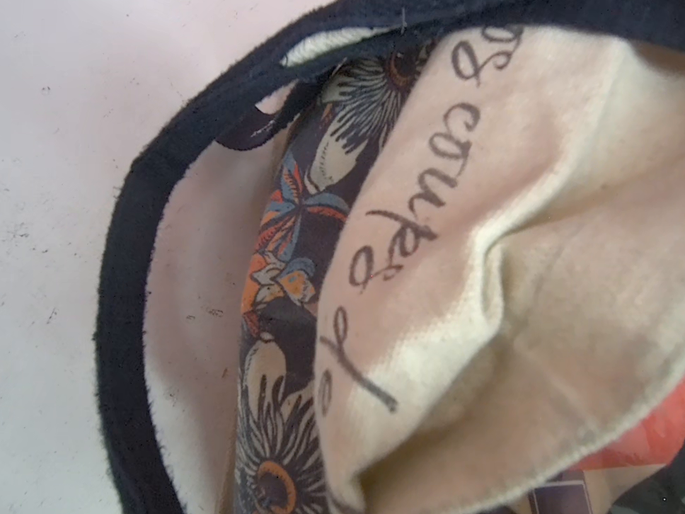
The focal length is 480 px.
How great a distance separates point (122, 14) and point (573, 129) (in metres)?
0.23

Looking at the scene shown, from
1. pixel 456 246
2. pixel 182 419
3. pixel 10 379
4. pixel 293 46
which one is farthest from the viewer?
pixel 182 419

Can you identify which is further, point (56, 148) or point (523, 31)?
point (56, 148)

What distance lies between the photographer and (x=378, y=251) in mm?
88

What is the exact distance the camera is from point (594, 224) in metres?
0.08

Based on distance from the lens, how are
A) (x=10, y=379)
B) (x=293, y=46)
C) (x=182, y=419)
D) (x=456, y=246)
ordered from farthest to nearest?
(x=182, y=419) > (x=10, y=379) > (x=293, y=46) > (x=456, y=246)

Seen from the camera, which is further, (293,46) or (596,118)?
(293,46)

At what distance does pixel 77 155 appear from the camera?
204 millimetres

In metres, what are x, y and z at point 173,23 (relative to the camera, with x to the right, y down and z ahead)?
(-0.089, -0.115, 0.252)

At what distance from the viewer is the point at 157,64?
240 millimetres

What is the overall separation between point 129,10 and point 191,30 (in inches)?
1.22

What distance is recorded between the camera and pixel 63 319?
183 mm

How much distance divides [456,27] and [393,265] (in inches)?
1.80

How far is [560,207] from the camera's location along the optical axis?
0.09 metres

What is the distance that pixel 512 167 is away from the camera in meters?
0.08

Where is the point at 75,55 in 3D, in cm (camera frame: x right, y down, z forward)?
(-12.0, -8.5, 21.6)

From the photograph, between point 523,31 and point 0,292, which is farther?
point 0,292

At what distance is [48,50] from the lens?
210 millimetres

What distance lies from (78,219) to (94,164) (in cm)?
2.5

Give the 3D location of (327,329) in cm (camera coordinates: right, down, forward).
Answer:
(-0.2, 1.2, 8.7)

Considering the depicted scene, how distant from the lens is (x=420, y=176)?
0.09m

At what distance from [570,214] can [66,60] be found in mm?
221

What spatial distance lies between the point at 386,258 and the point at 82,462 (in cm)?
15.1
